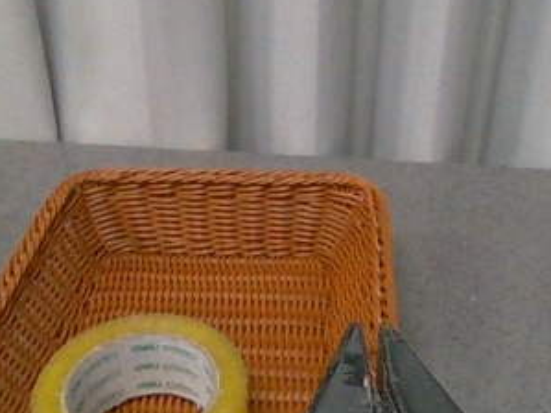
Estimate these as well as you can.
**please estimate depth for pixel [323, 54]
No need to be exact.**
67 cm

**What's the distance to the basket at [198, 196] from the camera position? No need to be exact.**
56 cm

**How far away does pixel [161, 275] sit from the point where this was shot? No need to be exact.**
54 cm

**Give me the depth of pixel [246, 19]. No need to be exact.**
68 cm

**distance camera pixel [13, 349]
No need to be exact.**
44 cm

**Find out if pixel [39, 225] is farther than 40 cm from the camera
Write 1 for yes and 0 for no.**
1

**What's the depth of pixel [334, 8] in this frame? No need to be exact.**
66 cm

